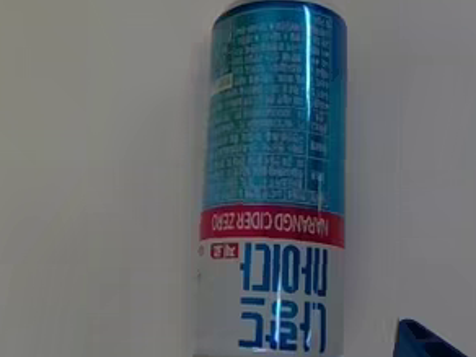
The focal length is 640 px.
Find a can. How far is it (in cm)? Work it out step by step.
Pixel: (271, 201)
Endpoints: (204, 184), (344, 188)
Span in pixels = √((344 − 204)² + (188 − 184)²) = 140 px
Actual span ≈ 4.9 cm
Depth = focal length × actual span ÷ span in pixels = 640 × 4.9 ÷ 140 = 22.4 cm
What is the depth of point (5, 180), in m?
0.29
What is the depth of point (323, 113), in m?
0.22
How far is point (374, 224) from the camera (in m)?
0.25
